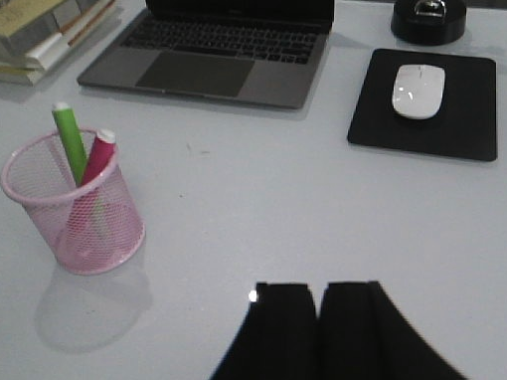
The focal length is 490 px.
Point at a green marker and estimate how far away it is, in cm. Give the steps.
Location: (62, 111)
Opposite edges: (59, 103), (83, 175)
Size in the image = sqrt((83 - 59)^2 + (175 - 103)^2) = 76 px
Real size ≈ 6.2 cm
Distance = focal length * real size / size in the image = 490 * 6.2 / 76 = 40.0 cm
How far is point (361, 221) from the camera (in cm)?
47.3
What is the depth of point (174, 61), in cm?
67.0
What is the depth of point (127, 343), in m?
0.393
